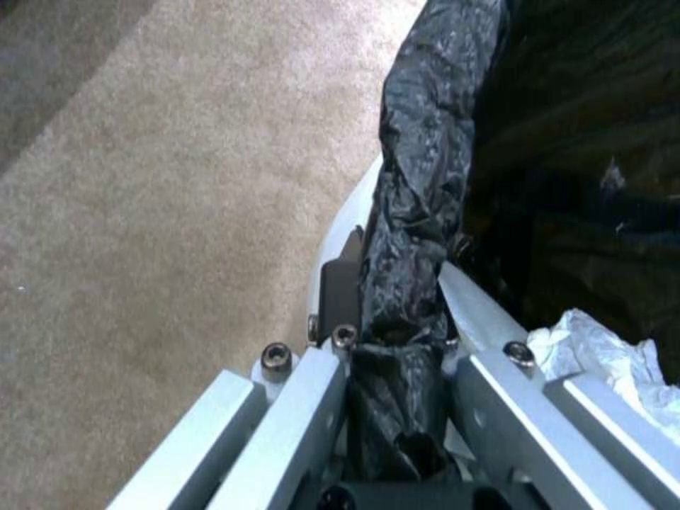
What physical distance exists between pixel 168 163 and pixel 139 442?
267 millimetres

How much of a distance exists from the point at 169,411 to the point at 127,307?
0.10 m

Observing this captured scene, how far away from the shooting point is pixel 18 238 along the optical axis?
1.289 ft

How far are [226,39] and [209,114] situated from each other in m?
0.12

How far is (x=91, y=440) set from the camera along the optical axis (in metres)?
0.36

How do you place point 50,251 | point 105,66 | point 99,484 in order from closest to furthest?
point 99,484, point 50,251, point 105,66

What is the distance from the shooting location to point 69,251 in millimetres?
404

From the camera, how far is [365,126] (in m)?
0.61

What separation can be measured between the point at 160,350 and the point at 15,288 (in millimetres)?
160

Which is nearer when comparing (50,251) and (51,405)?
(51,405)

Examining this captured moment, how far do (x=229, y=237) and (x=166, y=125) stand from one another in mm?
157

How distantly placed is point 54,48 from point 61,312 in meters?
0.29

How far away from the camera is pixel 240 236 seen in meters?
0.47

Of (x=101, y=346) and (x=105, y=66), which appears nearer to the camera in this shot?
(x=101, y=346)

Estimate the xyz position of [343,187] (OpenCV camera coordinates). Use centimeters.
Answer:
(0.7, -7.9, 54.5)

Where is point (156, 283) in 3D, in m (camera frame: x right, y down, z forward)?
(-0.223, 0.027, 0.422)

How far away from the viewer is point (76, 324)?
384mm

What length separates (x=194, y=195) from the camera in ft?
1.54

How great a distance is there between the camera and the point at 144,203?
17.58 inches

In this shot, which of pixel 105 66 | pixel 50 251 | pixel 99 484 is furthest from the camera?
pixel 105 66

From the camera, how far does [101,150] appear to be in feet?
1.48

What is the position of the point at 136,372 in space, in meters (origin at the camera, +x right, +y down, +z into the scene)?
(-0.229, 0.100, 0.387)
